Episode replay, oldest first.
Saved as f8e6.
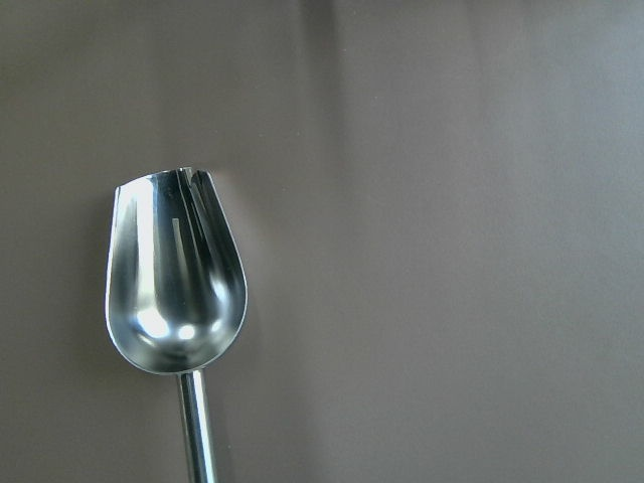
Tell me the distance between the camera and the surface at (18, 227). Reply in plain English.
About 35.5 cm from the camera.
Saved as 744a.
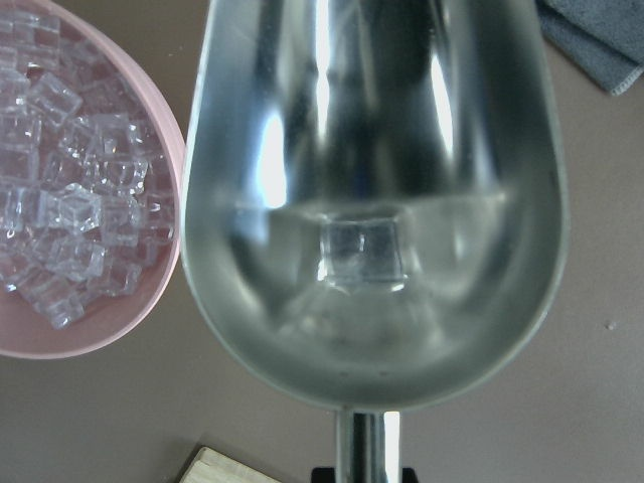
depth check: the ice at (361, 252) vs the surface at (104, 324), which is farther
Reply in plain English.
The surface at (104, 324) lies farther out.
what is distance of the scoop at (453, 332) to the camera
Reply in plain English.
Roughly 14.4 cm from the viewpoint.
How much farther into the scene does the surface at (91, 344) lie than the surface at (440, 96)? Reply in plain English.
The surface at (91, 344) sits 11.0 cm further back.
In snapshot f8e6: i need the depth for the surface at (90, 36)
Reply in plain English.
Somewhere near 35.3 cm.
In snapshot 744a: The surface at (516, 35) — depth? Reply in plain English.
I'd say 22.3 cm.
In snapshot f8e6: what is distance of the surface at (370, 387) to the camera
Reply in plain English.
Around 34.1 cm.
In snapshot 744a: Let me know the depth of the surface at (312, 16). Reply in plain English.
About 14.8 cm from the camera.
